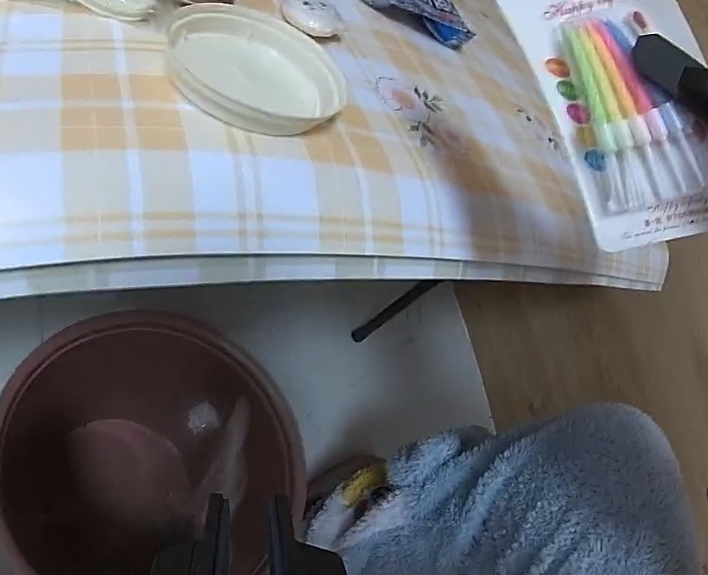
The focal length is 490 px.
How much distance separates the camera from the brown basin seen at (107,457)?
49.5 centimeters.
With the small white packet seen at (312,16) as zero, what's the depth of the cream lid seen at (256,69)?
-3.7 centimeters.
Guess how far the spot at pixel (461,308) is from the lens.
101.2 centimeters.
